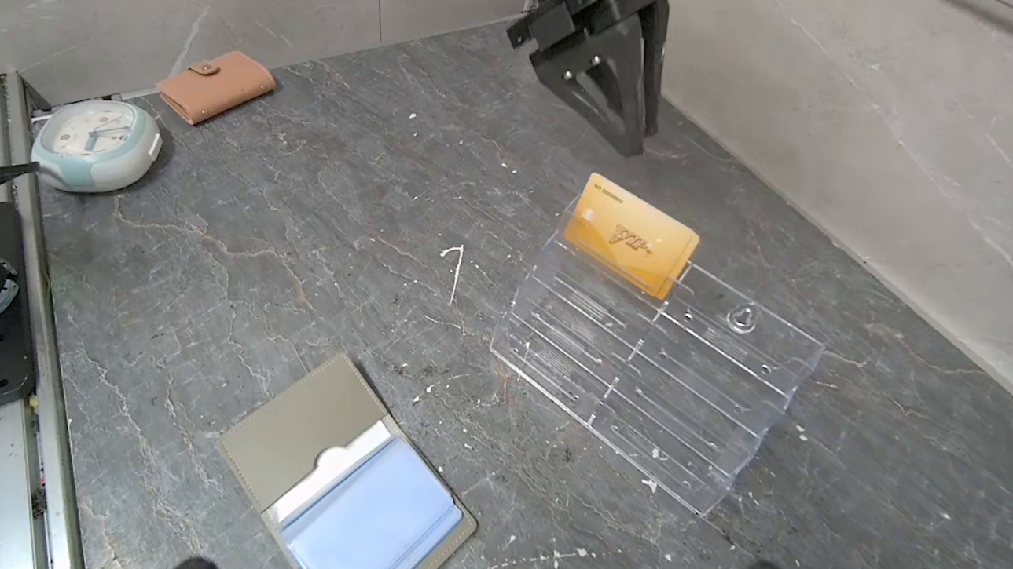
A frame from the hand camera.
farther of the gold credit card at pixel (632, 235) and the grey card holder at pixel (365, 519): gold credit card
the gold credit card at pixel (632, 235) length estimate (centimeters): 9.4
